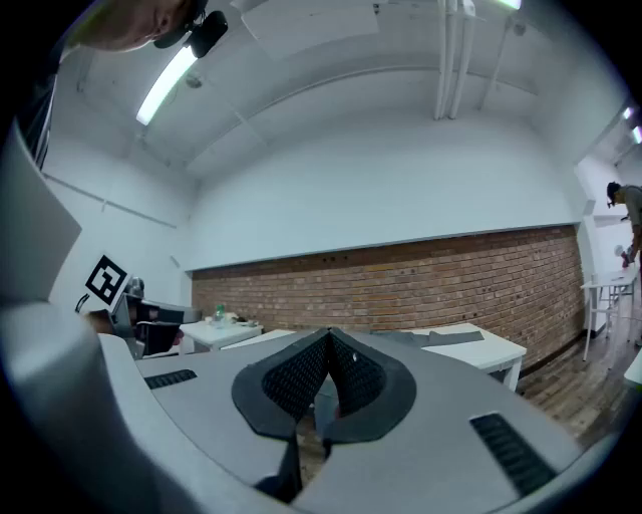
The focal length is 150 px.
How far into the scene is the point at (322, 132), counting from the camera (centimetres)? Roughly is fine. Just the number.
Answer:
150
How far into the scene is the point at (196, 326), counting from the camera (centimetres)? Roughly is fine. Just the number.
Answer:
112
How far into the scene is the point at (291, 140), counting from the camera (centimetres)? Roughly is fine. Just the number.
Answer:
162
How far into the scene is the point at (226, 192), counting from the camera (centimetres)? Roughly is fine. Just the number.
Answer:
182
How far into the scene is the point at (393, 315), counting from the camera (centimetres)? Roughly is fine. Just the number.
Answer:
109
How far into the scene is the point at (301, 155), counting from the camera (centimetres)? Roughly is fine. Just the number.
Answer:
151
